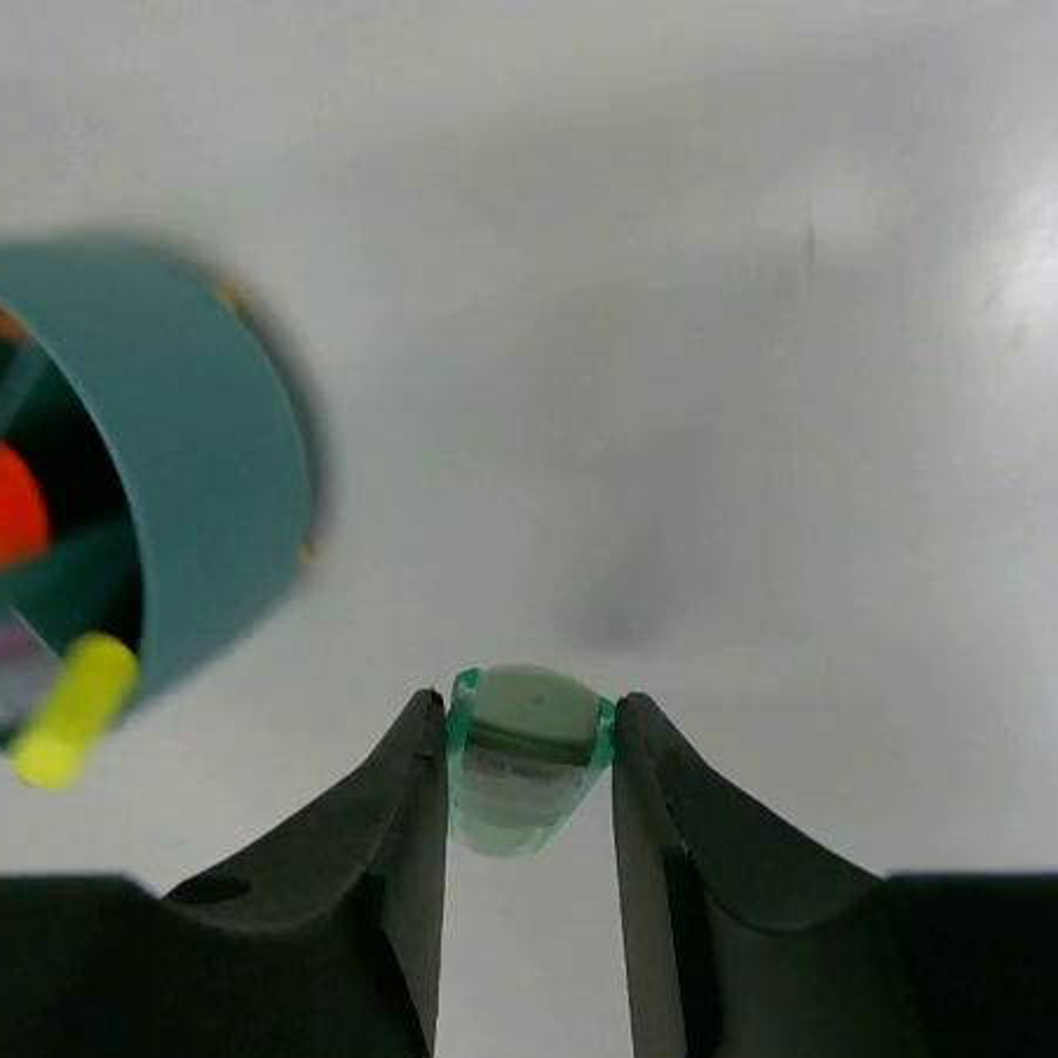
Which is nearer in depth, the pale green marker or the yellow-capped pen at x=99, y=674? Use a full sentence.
In the depth comparison of the pale green marker and the yellow-capped pen at x=99, y=674, the closer one is the pale green marker.

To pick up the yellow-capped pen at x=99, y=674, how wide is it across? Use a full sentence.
Width-wise, the yellow-capped pen at x=99, y=674 comes in at 1.6 cm.

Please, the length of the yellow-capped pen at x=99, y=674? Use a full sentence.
In the real world, the longest dimension of the yellow-capped pen at x=99, y=674 is about 4.0 cm.

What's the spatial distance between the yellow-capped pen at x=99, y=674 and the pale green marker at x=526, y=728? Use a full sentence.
distance from the yellow-capped pen at x=99, y=674 to the pale green marker at x=526, y=728 is roughly 14.5 cm

